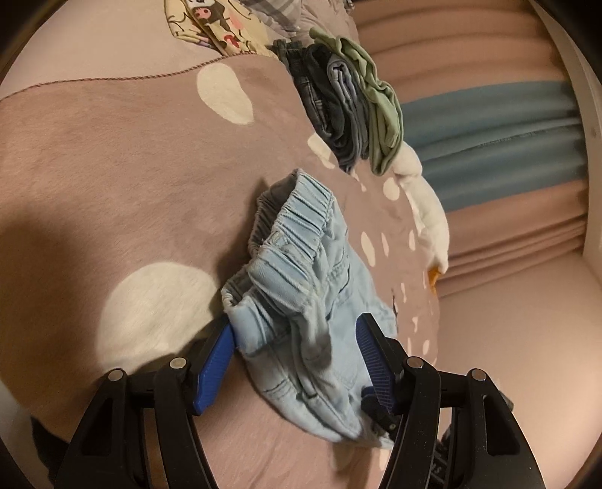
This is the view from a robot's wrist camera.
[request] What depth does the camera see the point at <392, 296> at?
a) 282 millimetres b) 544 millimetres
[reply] b) 544 millimetres
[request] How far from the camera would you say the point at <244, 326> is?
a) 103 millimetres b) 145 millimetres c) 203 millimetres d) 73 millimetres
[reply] a) 103 millimetres
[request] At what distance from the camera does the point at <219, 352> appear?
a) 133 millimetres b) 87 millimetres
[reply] b) 87 millimetres
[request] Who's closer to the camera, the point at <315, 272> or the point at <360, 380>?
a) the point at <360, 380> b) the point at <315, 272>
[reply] b) the point at <315, 272>
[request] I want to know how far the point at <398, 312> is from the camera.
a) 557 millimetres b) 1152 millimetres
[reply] a) 557 millimetres
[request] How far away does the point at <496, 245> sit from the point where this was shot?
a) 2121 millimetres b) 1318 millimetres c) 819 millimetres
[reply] b) 1318 millimetres
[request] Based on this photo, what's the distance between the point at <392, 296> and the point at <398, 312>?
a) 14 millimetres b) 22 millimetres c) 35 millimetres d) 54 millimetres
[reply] d) 54 millimetres
